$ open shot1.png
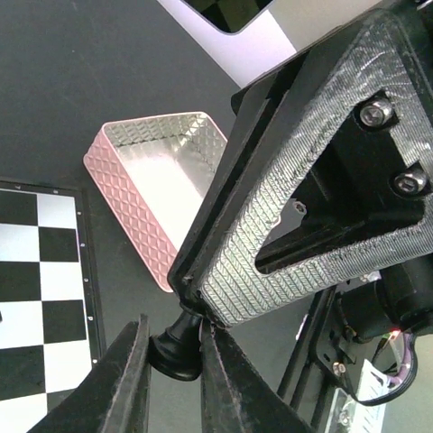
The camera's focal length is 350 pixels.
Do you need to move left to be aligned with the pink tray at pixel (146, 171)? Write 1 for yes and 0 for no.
1
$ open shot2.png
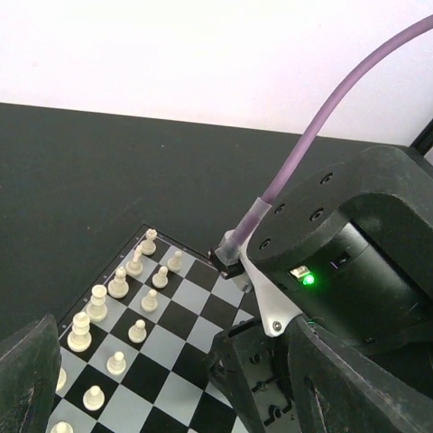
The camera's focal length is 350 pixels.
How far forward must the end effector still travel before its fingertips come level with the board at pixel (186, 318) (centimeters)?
About 19.4 cm
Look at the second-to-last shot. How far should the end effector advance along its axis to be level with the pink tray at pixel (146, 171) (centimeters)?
About 32.1 cm
